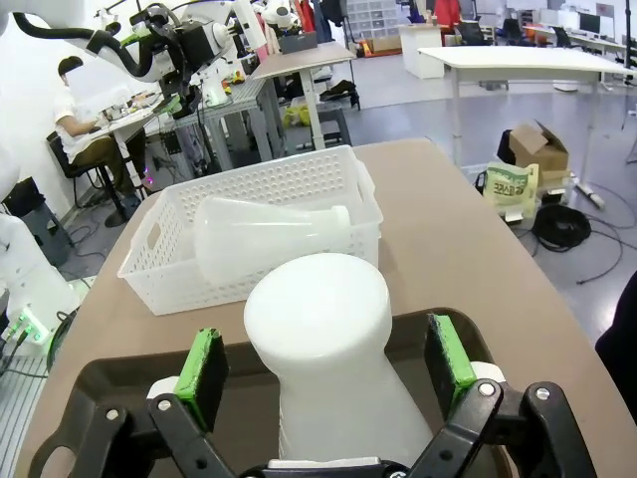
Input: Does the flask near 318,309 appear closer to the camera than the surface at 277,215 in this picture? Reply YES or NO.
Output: YES
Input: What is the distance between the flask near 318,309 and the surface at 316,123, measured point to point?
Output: approx. 211.6 centimeters
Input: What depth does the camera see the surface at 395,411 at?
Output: approx. 13.9 centimeters
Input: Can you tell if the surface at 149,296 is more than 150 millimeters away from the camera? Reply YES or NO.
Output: YES
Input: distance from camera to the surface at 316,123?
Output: approx. 208.4 centimeters
